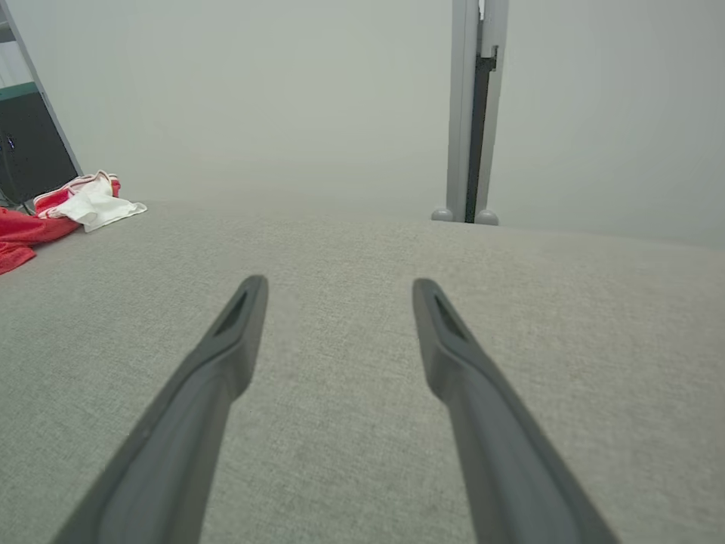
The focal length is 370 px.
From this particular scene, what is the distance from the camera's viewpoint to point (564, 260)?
0.314 meters

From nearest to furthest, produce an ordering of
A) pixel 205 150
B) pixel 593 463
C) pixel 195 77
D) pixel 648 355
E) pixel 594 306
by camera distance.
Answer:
1. pixel 593 463
2. pixel 648 355
3. pixel 594 306
4. pixel 195 77
5. pixel 205 150

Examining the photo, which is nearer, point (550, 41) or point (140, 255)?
point (140, 255)

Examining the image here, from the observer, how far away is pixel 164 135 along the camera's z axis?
2.688 feet

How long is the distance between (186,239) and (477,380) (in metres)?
0.400

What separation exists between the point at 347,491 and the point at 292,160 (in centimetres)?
67.1

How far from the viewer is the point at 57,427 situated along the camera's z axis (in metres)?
0.207

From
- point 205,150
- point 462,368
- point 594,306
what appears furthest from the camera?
point 205,150

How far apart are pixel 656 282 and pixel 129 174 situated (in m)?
1.086

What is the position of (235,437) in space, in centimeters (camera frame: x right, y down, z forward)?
(-6.8, 8.8, 19.3)

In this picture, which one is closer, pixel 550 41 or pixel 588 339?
pixel 588 339

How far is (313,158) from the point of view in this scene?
0.722 meters

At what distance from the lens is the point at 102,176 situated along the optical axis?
1.814ft

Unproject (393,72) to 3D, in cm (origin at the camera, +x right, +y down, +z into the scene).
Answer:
(4.9, -32.1, 59.2)

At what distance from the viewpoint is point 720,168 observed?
51.5 cm

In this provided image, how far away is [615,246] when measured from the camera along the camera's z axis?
0.332 meters

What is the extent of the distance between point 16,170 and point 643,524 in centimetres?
260.5

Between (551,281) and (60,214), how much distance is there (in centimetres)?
55.5

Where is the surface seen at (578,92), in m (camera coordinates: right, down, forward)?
(0.308, -0.256, 0.529)

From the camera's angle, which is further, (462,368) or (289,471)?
(289,471)

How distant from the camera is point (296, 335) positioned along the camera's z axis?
25.2 centimetres

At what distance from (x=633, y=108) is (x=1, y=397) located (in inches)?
29.57

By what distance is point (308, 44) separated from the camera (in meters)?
0.609
